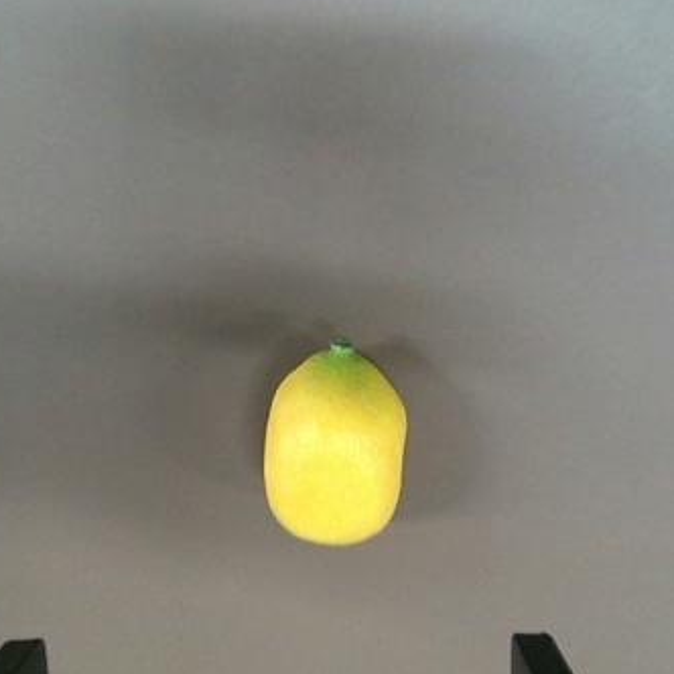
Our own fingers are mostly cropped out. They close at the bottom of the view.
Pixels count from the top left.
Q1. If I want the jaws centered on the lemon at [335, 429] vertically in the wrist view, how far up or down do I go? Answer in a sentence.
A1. I'd say 19 millimetres up.

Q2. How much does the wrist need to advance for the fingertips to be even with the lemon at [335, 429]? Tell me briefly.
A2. 132 millimetres ahead.

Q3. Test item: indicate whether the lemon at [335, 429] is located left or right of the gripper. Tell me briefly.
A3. Should be right.

